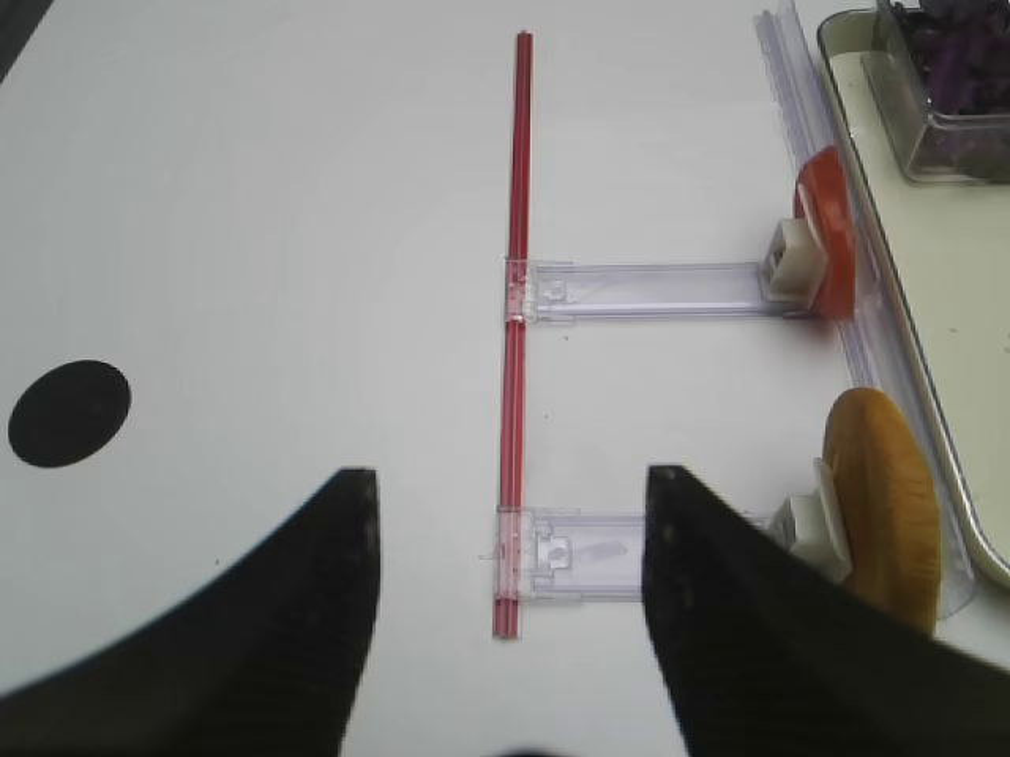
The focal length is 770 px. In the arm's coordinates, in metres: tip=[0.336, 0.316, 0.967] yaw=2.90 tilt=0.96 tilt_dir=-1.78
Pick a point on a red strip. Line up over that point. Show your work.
Red strip: pixel (515, 316)
Spot straight below the gripper: (532, 721)
Offset right in the picture ≈ -0.004 m
Offset up in the picture ≈ 0.191 m
Picture right, in the arm's axes = (cos(yaw), sin(yaw)) = (cos(2.90), sin(2.90)) = (-0.971, 0.239)
Picture up, in the arm's axes = (-sin(yaw), cos(yaw)) = (-0.239, -0.971)
Move = offset right × picture right + offset up × picture up = -0.004 × (-0.971, 0.239) + 0.191 × (-0.239, -0.971) = (-0.042, -0.186) m
New position = tip + move = (0.336, 0.316) + (-0.042, -0.186) = (0.294, 0.130) m
Distance to move = √((-0.042)² + (-0.186)²) = 0.191 m
Lined up to begin with (within 0.02 m)? 0.191 ≥ 0.02, so no
